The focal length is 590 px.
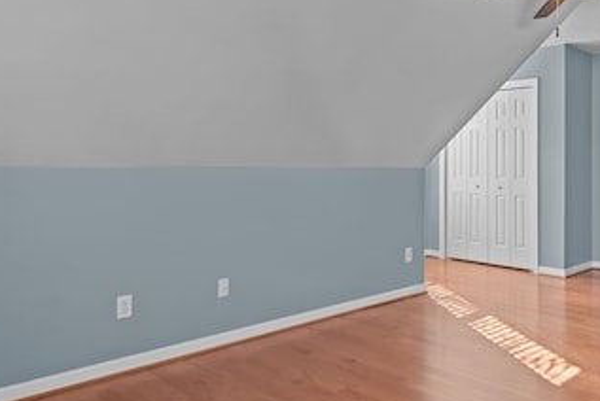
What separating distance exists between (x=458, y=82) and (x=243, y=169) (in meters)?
1.75

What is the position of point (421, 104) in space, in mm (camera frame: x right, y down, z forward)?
(940, -738, 4396)

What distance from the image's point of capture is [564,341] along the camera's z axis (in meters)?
3.73

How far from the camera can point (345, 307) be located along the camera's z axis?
4.70 meters

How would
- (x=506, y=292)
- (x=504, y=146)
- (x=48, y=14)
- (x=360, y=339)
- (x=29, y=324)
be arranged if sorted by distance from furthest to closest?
(x=504, y=146), (x=506, y=292), (x=360, y=339), (x=29, y=324), (x=48, y=14)

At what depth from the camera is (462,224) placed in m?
6.78

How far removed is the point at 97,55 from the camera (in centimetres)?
292

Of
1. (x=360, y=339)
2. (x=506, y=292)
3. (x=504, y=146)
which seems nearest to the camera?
(x=360, y=339)

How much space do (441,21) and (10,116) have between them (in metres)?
2.46

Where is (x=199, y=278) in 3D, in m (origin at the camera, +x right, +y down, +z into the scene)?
(-0.61, 0.49, 3.93)

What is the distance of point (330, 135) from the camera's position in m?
4.22

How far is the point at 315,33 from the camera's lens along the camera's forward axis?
3.31m

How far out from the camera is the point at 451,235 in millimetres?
6951

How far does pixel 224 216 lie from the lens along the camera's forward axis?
402 centimetres

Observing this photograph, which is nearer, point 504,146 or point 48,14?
point 48,14

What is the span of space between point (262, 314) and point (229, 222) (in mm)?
702

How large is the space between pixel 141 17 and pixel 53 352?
1837mm

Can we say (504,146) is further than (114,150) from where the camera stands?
Yes

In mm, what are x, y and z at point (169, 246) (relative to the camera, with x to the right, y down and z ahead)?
(-769, 274, 3799)

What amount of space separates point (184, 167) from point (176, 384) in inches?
50.3

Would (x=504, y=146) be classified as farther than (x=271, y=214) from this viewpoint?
Yes

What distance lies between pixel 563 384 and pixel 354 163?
231 cm

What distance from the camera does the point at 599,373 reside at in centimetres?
315
